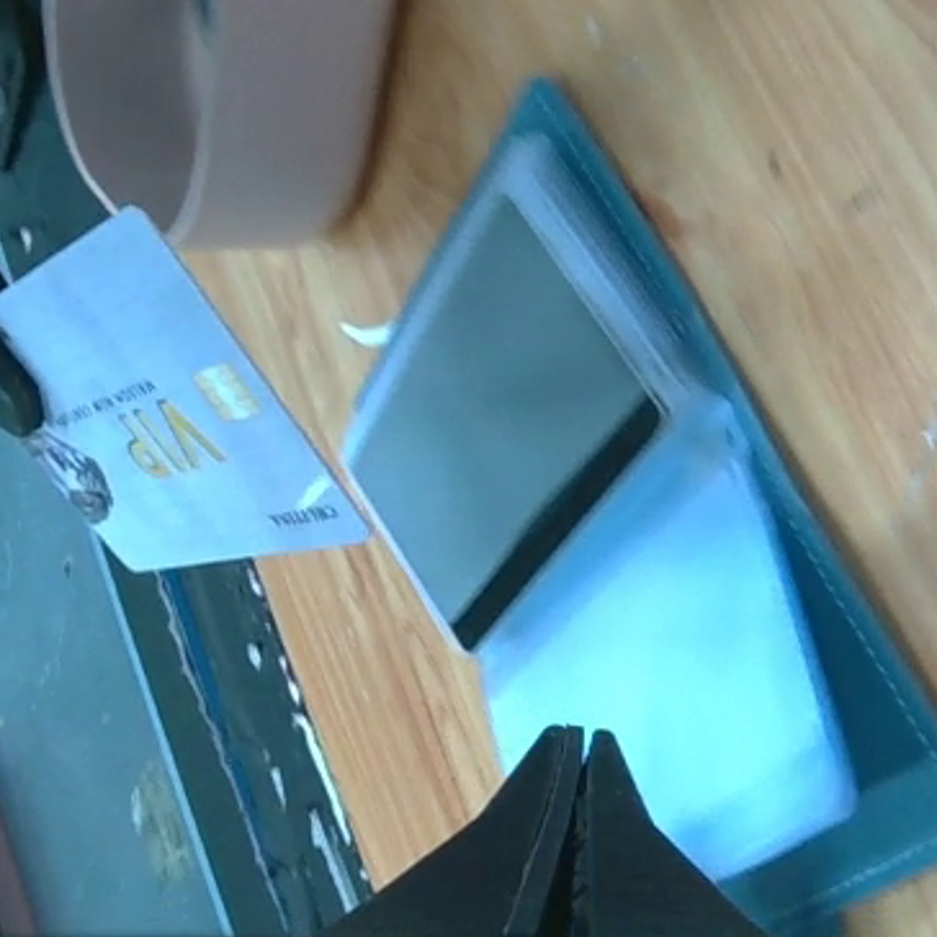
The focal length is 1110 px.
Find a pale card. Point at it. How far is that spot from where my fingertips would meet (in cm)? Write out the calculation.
Where the fingertips would meet: pixel (578, 753), depth: about 14.9 cm
Pale card: pixel (173, 451), depth: about 17.8 cm
Ahead = object depth - fingertip depth = 17.8 - 14.9 = 2.9 cm
Right of the fingertips: about -6.7 cm
Down from the fingertips: about -4.5 cm
Distance = sqrt(ahead^2 + right^2 + down^2) = sqrt(2.9^2 + (-6.7)^2 + (-4.5)^2) = 8.6 cm
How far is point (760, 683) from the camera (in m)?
0.18
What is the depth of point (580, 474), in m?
0.20
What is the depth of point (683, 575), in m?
0.19
